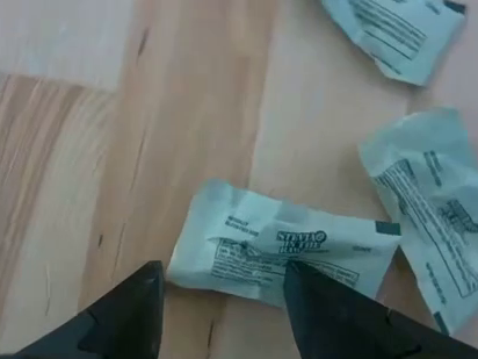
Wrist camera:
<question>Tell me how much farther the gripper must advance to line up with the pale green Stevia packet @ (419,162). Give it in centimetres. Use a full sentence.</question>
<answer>Depth-wise, along the approach, the pale green Stevia packet @ (419,162) lies in front of the fingers by 0.8 cm.</answer>
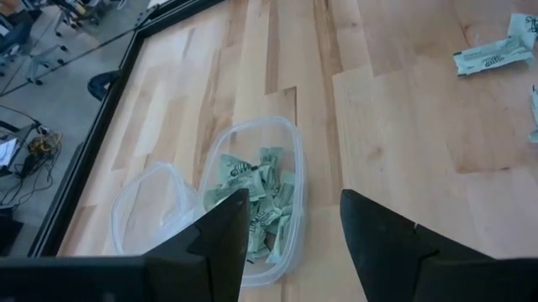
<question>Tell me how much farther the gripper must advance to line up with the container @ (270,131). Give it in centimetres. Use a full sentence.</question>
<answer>Depth-wise, along the approach, the container @ (270,131) lies in front of the fingers by 20.8 cm.</answer>
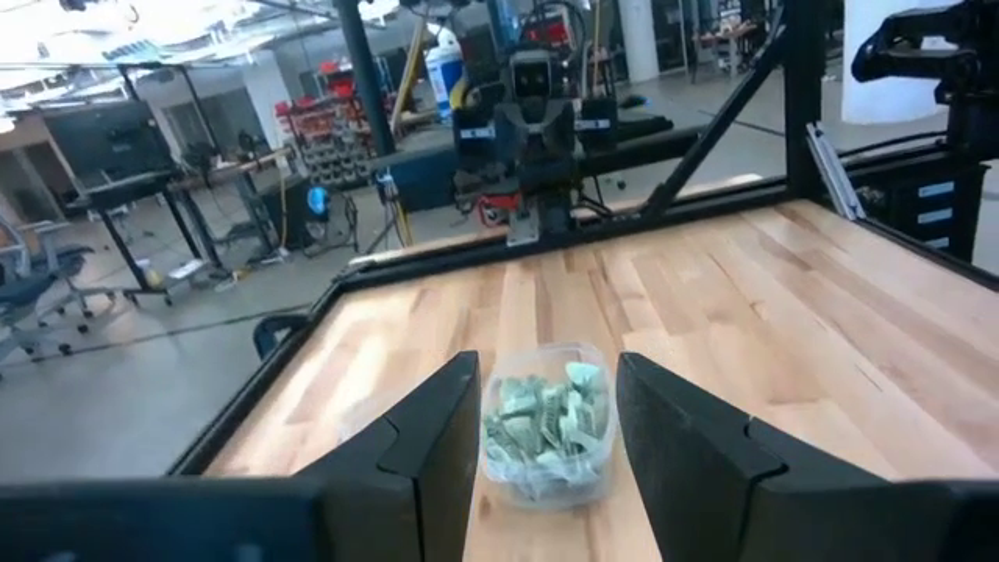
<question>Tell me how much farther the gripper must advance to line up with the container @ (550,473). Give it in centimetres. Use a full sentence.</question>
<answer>Depth-wise, along the approach, the container @ (550,473) lies in front of the fingers by 15.7 cm.</answer>
